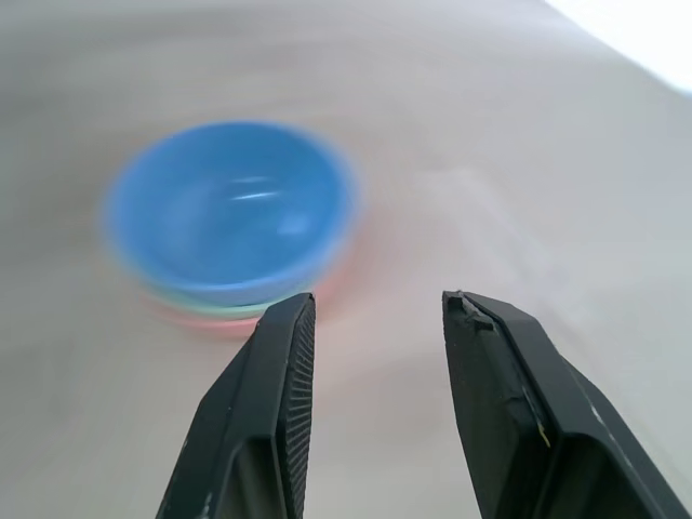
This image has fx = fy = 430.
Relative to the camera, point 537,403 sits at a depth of 61 mm.
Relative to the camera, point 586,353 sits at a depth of 306 mm.
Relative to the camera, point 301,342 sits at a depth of 80 mm.
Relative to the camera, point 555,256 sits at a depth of 356 mm.
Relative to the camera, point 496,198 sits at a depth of 388 mm.
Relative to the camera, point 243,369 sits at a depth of 69 mm.
